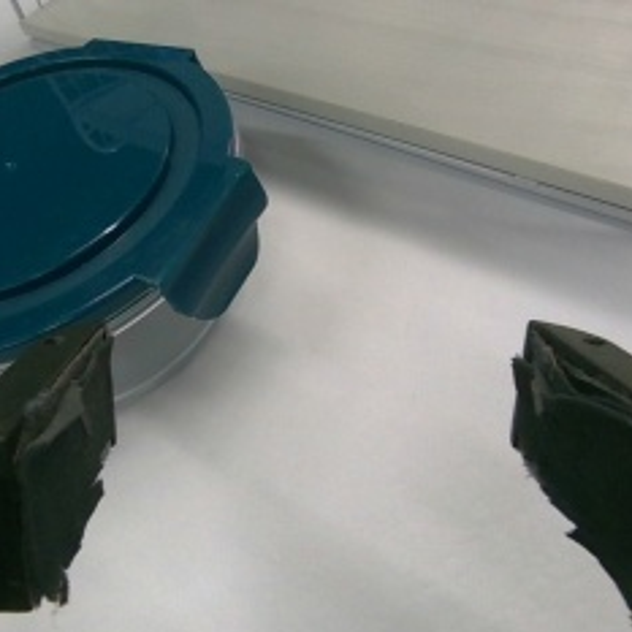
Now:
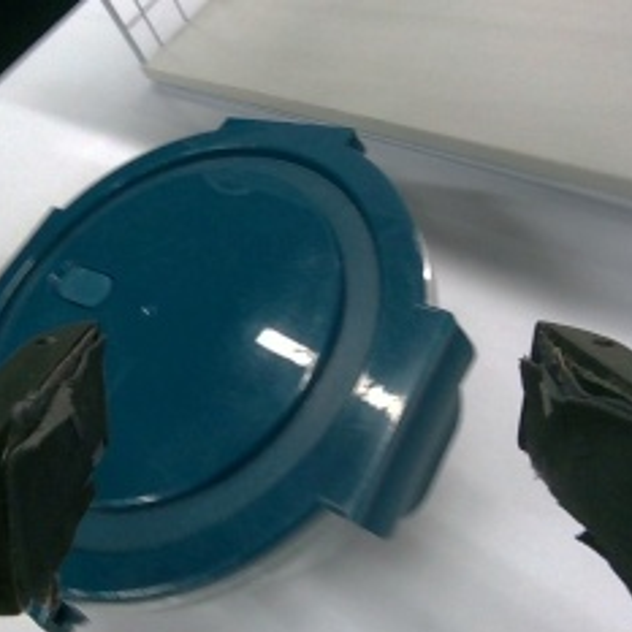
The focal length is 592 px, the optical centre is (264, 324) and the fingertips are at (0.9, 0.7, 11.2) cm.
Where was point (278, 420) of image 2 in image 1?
[108, 233]
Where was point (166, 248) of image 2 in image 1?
[31, 125]
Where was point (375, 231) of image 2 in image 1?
[201, 115]
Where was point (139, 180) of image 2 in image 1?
[13, 78]
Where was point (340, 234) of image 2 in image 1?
[174, 118]
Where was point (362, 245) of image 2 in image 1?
[190, 125]
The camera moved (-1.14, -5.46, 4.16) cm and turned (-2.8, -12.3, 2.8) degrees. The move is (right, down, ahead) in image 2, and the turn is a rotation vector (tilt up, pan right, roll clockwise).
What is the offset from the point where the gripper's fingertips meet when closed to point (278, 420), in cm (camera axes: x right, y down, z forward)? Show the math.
Same point in image 1: (108, 233)
Lens distortion: small
Corrected for the turn = (108, 233) rotated by (2.8, 12.3, -2.8) degrees = (233, 211)
Shift in y = 211 − 420 = -209 px
Pixels from centre = 211 − 324 = -113 px
Depth = (focal length × move down − pixels from centre × move ahead) / shift = (592 × (-5.46) − (-113) × 4.16) / (-209) = (-3232.32 − (-470.08)) / (-209) = -2762.24 / (-209) = 13.2 cm
Right of the camera = (x − centre x) × depth / focal length = (278 − 264) × 13.2 / 592 = 0.3 cm
Down from the camera = (y − centre y) × depth / focal length = (420 − 324) × 13.2 / 592 = 2.1 cm
From the fingertips = (right, down, depth) − fingertips = (0.3, 2.1, 13.2) − (0.9, 0.7, 11.2) = (-0.6, 1.4, 2.0) cm
Would the fingertips close on that exact spot? no
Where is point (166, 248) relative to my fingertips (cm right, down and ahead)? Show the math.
Same point in image 1: (31, 125)
Lens distortion: small
Corrected for the turn = (31, 125) rotated by (2.8, 12.3, -2.8) degrees = (156, 113)
Shift in y = 113 − 248 = -135 px
Pixels from centre = 113 − 324 = -211 px
Depth = (focal length × move down − pixels from centre × move ahead) / shift = (592 × (-5.46) − (-211) × 4.16) / (-135) = (-3232.32 − (-877.76)) / (-135) = -2354.56 / (-135) = 17.4 cm
Right of the camera = (x − centre x) × depth / focal length = (166 − 264) × 17.4 / 592 = -2.9 cm
Down from the camera = (y − centre y) × depth / focal length = (248 − 324) × 17.4 / 592 = -2.2 cm
From the fingertips = (right, down, depth) − fingertips = (-2.9, -2.2, 17.4) − (0.9, 0.7, 11.2) = (-3.8, -2.9, 6.2) cm
Would the fingertips close on that exact spot? no
